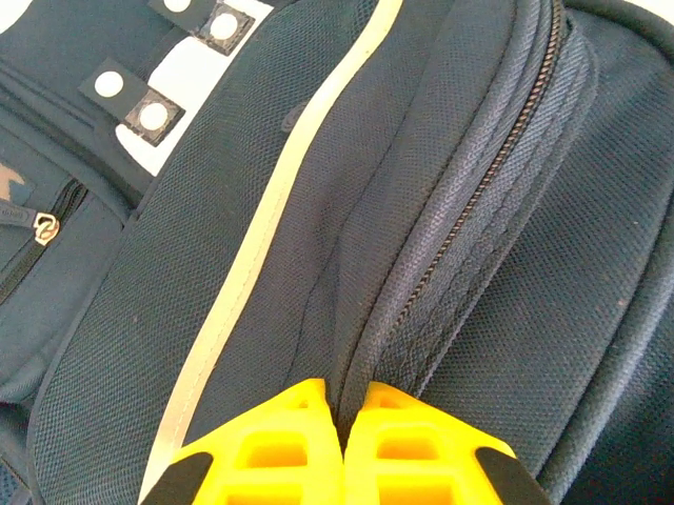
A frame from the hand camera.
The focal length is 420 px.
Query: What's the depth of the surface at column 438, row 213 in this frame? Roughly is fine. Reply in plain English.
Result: I'd estimate 8 centimetres.
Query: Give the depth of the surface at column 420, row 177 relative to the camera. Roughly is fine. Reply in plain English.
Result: The camera is 8 centimetres from the surface at column 420, row 177.
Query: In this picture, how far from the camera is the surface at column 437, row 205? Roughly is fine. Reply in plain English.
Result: Estimated at 8 centimetres.
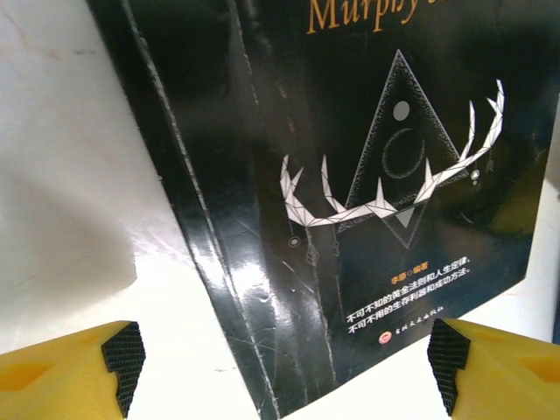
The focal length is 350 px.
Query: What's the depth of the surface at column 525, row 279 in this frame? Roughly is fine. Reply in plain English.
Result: I'd estimate 20 centimetres.
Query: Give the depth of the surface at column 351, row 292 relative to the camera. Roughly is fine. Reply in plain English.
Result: The camera is 14 centimetres from the surface at column 351, row 292.
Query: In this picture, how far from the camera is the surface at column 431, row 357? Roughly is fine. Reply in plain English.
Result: Estimated at 9 centimetres.
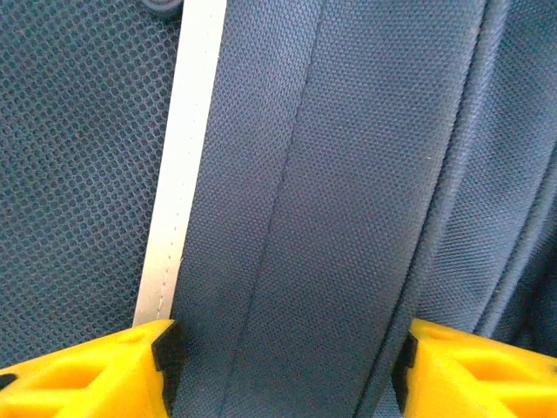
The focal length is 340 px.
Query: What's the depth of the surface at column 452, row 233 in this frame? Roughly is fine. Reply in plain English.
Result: I'd estimate 9 centimetres.
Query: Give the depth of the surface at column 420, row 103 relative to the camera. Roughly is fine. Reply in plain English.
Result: The camera is 7 centimetres from the surface at column 420, row 103.
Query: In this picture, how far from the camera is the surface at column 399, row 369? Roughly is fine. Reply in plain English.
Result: Estimated at 8 centimetres.
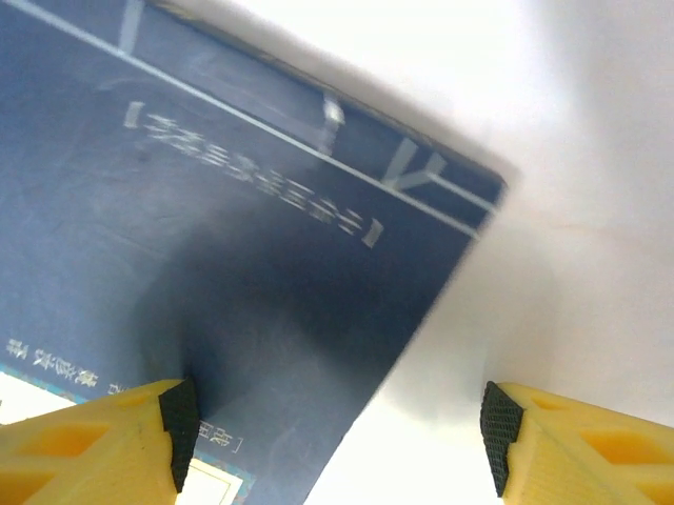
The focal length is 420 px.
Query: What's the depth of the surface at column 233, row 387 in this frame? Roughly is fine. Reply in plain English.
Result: I'd estimate 9 centimetres.
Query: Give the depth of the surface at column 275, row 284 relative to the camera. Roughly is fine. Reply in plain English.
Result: The camera is 8 centimetres from the surface at column 275, row 284.
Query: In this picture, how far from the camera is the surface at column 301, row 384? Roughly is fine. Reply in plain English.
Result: Estimated at 9 centimetres.
